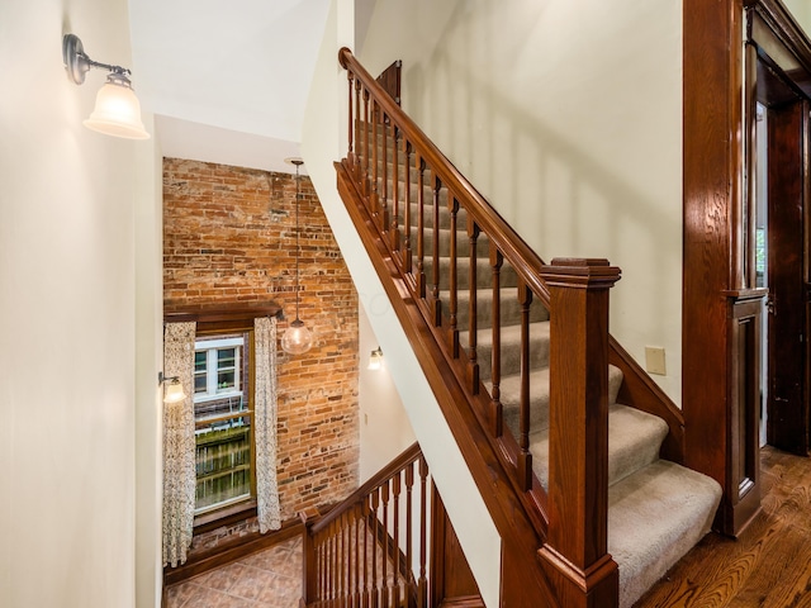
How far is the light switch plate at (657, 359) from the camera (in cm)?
185.0
